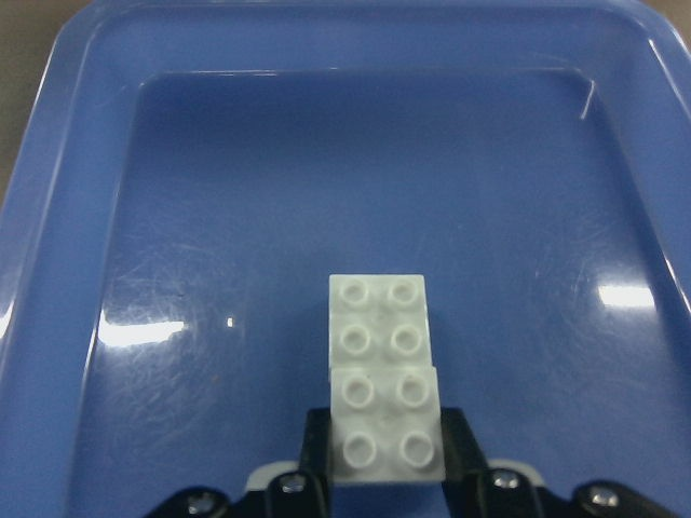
Check whether the width of one of the white blocks is under 0.8 in.
A. Yes
B. No
Answer: B
